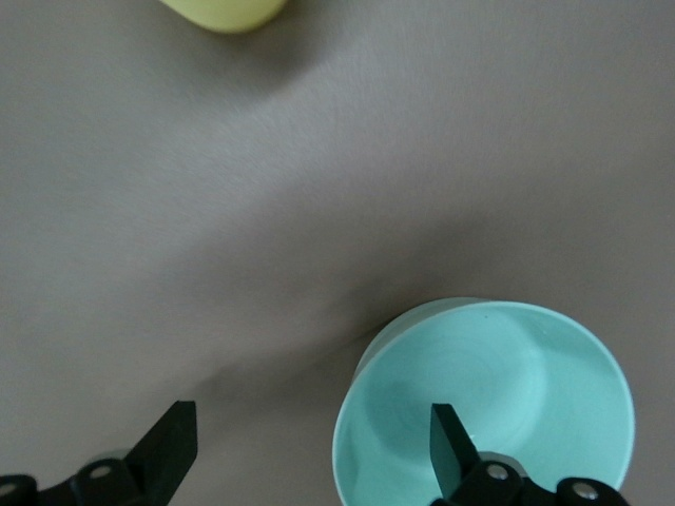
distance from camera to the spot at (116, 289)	187 millimeters
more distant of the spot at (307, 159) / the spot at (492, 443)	the spot at (492, 443)
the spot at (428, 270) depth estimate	193 millimeters
